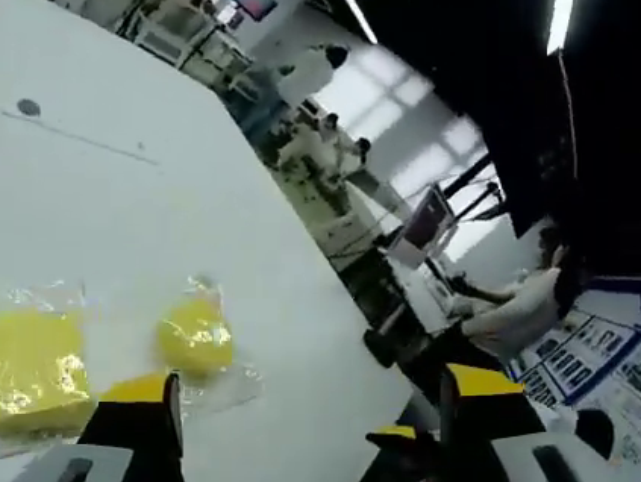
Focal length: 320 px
Camera distance of the point at (282, 78)? Report lengths in centimeters.
341 cm
Is the point at (128, 311) nearer to the point the photo was taken from than the point at (473, 275)? (Y/N)
Y
Which one is more distant from the lens: the point at (484, 273) or the point at (265, 275)?
The point at (484, 273)
If you stretched a string from the point at (473, 275) straight to the point at (282, 78), how long would it be? Report lengths in centimeters.
366 cm
How far is the point at (299, 117) from where the picture was taken? Report lengths in centimeters.
442 cm
Distance of the point at (365, 463) from the lens? Report lengths in centimeters.
38 cm
